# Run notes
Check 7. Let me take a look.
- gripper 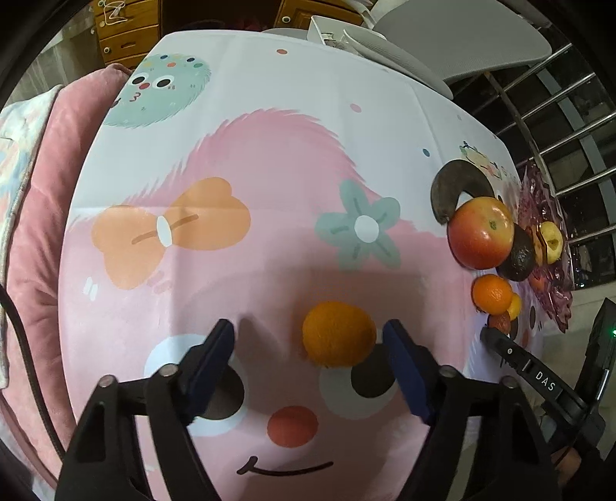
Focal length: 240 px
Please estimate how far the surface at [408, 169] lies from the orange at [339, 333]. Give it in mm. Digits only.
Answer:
169
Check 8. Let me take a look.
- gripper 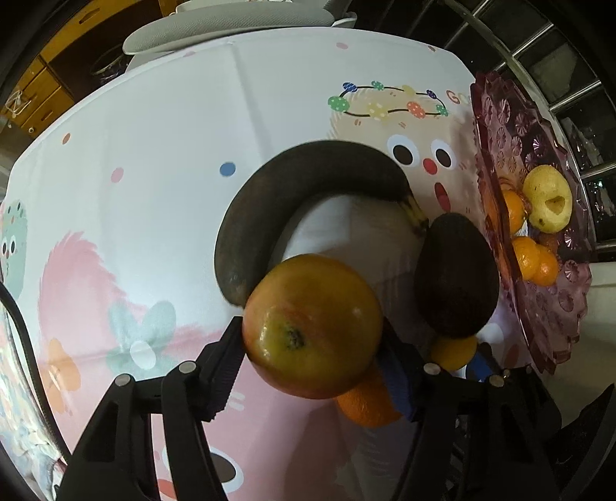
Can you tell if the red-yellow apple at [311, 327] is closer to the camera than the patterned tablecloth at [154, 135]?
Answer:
yes
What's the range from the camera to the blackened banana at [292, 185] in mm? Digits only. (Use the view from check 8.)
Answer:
115
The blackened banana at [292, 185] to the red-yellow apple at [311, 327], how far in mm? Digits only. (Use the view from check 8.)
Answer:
70
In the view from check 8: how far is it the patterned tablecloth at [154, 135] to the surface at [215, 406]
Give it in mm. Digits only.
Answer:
175
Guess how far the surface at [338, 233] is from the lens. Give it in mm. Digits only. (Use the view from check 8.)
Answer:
145
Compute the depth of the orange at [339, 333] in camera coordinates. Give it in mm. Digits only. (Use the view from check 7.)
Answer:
111
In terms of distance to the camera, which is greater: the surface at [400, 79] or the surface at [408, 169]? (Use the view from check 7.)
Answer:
surface at [400, 79]
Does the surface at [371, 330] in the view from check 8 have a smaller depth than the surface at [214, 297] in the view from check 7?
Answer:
yes
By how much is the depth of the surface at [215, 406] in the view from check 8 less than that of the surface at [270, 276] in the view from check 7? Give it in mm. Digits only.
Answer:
75
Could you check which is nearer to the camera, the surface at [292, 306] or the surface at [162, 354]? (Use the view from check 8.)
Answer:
surface at [292, 306]
